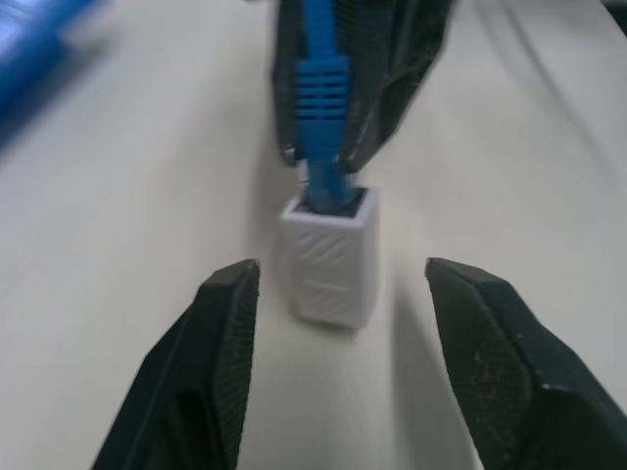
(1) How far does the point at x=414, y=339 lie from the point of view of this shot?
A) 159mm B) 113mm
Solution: B
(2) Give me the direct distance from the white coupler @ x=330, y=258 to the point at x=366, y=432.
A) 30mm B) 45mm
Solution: B
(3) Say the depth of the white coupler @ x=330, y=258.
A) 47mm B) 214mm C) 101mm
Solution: C
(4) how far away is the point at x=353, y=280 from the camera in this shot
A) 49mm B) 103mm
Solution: B
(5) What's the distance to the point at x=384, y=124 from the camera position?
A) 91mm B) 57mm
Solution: A
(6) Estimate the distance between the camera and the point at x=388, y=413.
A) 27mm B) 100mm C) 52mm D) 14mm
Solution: B
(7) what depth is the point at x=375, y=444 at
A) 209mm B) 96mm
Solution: B
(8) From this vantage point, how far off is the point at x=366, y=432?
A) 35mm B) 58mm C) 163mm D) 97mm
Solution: D
